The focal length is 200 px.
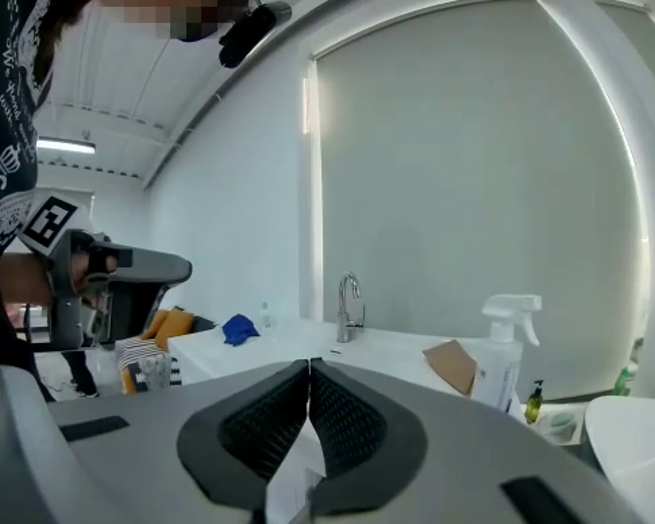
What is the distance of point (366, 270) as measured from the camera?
949mm

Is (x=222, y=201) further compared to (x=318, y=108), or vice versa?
(x=222, y=201)

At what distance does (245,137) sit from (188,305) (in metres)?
1.637

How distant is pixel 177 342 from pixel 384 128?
1.329 m

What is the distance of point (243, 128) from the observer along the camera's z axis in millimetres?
1279

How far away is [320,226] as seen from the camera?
108.5cm

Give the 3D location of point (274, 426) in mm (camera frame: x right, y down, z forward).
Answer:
(-22, 72, 72)

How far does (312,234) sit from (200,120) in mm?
2148

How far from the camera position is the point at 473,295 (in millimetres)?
710

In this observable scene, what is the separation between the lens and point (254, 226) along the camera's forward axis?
3.763ft

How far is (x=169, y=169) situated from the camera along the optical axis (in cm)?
228.6

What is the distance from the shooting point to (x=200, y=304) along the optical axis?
61.12 inches

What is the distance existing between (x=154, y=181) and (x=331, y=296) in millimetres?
4024

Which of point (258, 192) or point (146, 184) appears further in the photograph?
point (146, 184)

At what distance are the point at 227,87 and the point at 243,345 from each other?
2289 millimetres

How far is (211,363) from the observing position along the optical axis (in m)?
0.529

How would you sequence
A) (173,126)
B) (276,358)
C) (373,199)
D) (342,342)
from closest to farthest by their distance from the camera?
(276,358) < (342,342) < (373,199) < (173,126)

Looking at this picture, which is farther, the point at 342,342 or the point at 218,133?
the point at 218,133

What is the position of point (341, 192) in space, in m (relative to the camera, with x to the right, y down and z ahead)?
(0.074, -0.366, 1.030)

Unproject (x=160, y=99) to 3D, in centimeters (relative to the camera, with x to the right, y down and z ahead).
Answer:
(-184.1, -185.5, 144.4)

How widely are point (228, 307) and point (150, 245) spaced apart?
2874 millimetres

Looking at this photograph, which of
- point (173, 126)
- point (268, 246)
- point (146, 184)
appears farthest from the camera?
point (146, 184)

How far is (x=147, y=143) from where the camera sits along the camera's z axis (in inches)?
82.91
